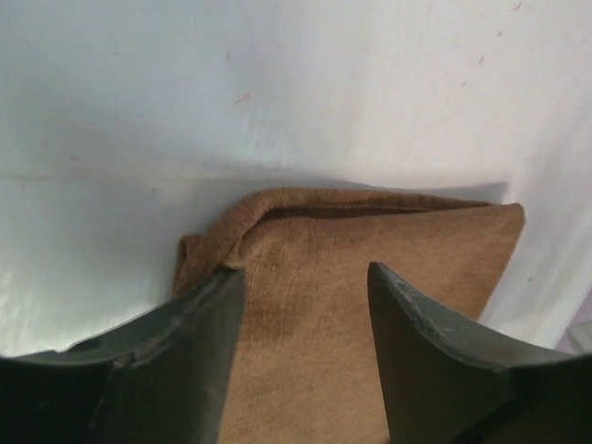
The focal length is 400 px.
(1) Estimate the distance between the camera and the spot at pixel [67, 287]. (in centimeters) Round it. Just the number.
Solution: 12
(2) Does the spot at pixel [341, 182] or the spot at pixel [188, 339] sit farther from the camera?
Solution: spot at pixel [341, 182]
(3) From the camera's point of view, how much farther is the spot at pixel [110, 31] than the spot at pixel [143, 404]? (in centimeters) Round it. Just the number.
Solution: 3
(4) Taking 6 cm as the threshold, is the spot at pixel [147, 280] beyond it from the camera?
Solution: yes
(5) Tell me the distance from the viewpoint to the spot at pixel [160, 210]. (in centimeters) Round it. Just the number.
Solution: 12
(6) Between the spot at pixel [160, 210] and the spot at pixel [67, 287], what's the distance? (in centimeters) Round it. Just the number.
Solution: 3
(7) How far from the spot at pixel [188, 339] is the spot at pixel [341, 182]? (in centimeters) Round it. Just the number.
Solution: 10
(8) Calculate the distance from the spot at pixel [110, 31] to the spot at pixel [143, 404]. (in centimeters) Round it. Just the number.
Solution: 8
